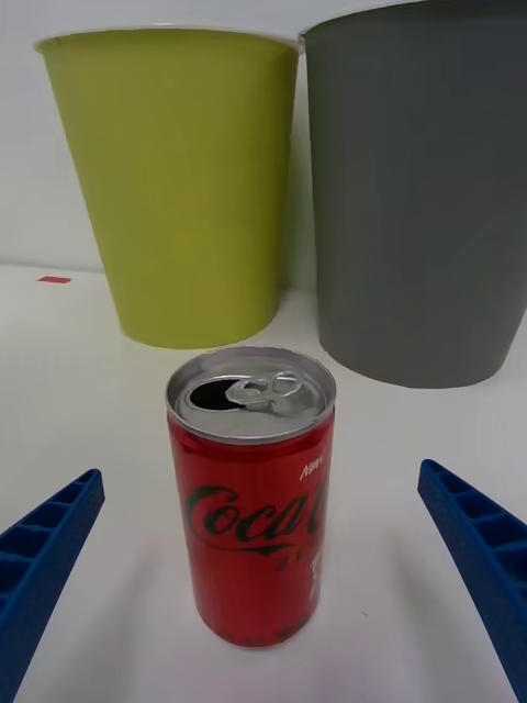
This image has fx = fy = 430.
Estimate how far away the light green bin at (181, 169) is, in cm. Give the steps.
True size ≈ 23.0 cm
Endpoints: (147, 343), (168, 28)
Apparent size = √((168 - 147)² + (343 - 28)²) = 316 px
Distance = focal length · true size / apparent size = 430 · 23.0 / 316 = 31.3 cm
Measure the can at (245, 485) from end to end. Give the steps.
True size ≈ 11.0 cm
Endpoints: (236, 644), (253, 346)
Apparent size = √((253 - 236)² + (644 - 346)²) = 298 px
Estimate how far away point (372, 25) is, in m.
0.219
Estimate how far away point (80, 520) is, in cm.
12.7
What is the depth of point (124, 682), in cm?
15.2
